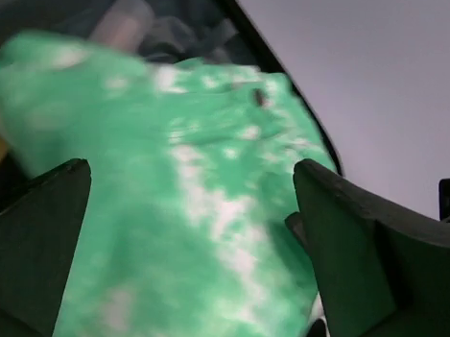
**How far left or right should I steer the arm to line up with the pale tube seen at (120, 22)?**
9.3 centimeters left

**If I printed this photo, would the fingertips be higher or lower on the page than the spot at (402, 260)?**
higher

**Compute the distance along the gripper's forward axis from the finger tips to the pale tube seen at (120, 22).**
27.9 centimeters

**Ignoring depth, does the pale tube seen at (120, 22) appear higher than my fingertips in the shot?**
yes

